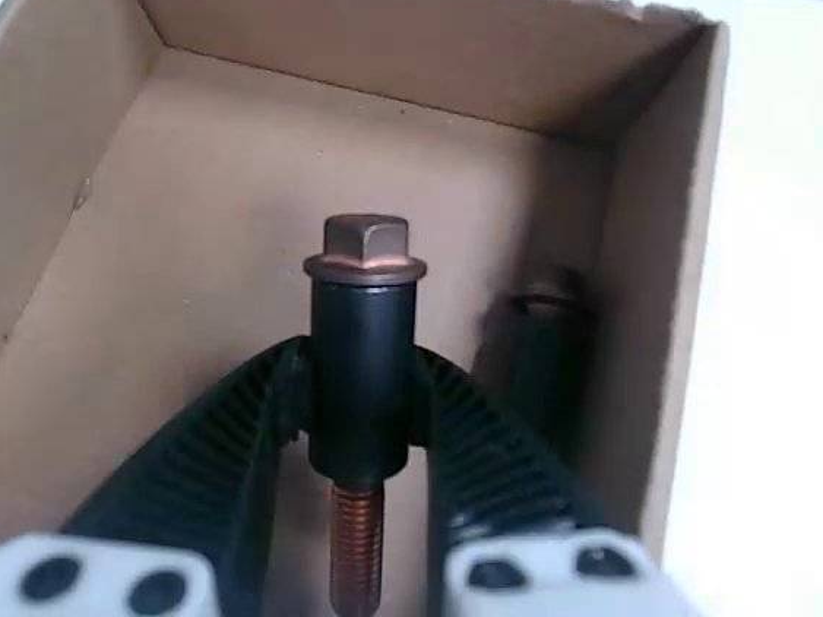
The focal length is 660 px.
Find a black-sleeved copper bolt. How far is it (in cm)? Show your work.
Location: (364, 274)
Edge pixels: (313, 415), (410, 415)
Size in the image = 410 - 313 = 97 px
Actual size ≈ 1.8 cm
Distance = focal length × actual size / size in the image = 660 × 1.8 / 97 = 12.2 cm
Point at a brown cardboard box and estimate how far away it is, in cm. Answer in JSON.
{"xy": [189, 86], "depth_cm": 20.7}
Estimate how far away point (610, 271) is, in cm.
16.6
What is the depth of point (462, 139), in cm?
19.5
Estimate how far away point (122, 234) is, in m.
0.189
